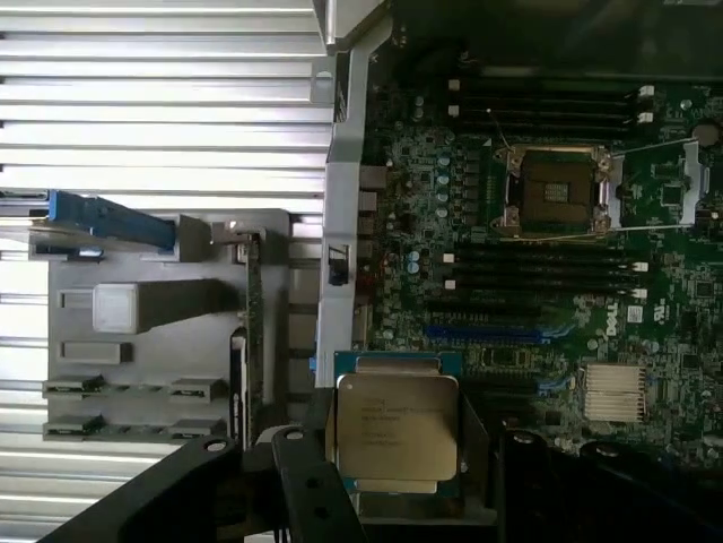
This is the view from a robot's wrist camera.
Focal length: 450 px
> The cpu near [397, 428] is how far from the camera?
142 millimeters.
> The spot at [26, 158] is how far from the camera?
404 millimeters.
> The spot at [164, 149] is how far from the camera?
396 millimeters.
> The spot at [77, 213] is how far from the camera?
243 millimeters.
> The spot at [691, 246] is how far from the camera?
359 millimeters.
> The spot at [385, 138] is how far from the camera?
368 millimeters.
